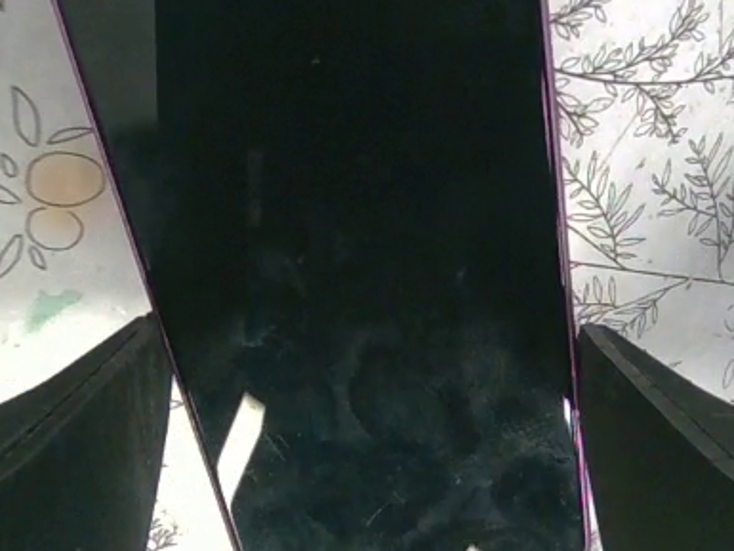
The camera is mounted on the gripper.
range to the surface at (452, 229) ... 13.0 centimetres.
the surface at (84, 267) z-depth ... 15.4 centimetres.
line length the surface at (311, 450) to the surface at (42, 168) ... 6.9 centimetres.
the surface at (201, 498) depth beyond the surface at (311, 450) ... 4.8 centimetres.
range the surface at (433, 195) to the surface at (452, 229) ... 0.7 centimetres.
the surface at (201, 498) to the surface at (84, 267) dist ... 7.2 centimetres.
the surface at (433, 195) distance from lens ... 12.7 centimetres.
